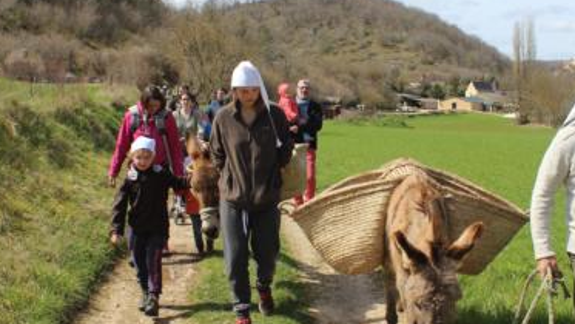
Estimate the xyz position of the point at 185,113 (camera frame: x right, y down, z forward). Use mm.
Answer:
(-1748, -838, 11179)

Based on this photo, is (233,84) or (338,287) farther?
(338,287)

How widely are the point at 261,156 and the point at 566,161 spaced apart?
10.0ft

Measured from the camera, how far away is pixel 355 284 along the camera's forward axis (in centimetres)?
848

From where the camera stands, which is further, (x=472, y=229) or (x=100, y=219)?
(x=100, y=219)

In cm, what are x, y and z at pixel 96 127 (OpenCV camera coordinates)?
(-535, -97, 1827)

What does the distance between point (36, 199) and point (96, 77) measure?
52101 mm

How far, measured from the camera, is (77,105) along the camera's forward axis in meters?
18.4

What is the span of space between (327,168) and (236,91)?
16566 millimetres

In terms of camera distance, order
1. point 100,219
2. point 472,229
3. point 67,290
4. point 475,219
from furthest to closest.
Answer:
point 100,219
point 67,290
point 475,219
point 472,229

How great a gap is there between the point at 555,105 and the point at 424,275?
255 ft

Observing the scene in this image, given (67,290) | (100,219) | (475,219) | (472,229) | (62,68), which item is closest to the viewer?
(472,229)

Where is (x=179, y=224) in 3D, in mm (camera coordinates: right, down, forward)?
(-1922, 1114, 11606)

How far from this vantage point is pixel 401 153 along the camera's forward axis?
1331 inches

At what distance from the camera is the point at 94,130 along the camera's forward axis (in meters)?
17.9

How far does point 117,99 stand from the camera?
80.5 feet

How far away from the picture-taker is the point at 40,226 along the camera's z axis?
9576mm

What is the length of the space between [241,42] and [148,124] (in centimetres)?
4788

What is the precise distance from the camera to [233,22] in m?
63.6

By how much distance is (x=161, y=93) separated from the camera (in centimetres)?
823

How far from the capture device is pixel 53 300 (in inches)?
280

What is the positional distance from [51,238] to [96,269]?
40.0 inches

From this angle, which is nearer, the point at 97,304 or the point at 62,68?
the point at 97,304
